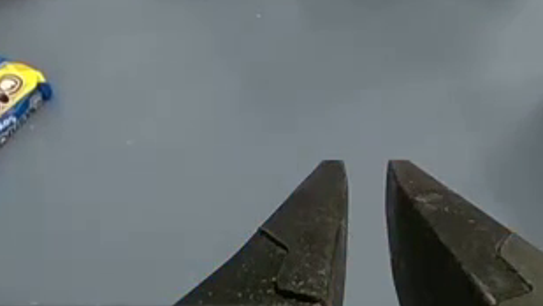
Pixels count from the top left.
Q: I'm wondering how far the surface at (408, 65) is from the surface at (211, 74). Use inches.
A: 5.6 inches
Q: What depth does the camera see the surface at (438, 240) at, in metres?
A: 0.074 metres
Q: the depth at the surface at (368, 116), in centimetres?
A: 37.7 centimetres
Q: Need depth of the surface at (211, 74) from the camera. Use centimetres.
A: 42.5 centimetres
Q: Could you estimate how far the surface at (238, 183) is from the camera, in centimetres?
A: 36.5 centimetres
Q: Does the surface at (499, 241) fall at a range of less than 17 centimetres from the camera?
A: Yes
